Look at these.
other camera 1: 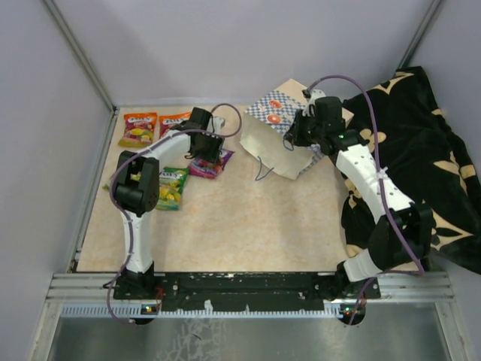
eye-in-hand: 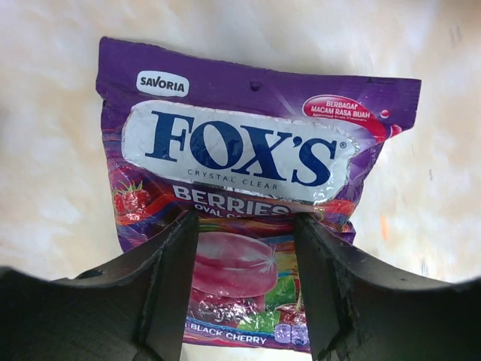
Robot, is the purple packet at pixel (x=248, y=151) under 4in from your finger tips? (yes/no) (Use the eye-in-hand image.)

Yes.

